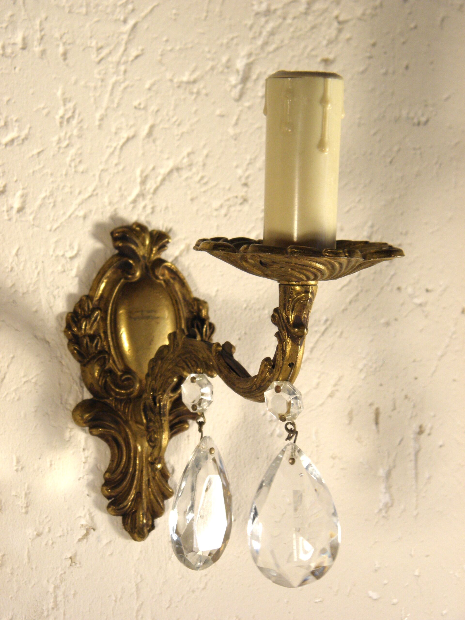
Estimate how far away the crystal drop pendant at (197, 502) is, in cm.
57.9
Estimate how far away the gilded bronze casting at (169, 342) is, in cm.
55.7
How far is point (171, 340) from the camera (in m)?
0.52
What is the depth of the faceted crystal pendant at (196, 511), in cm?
57.9
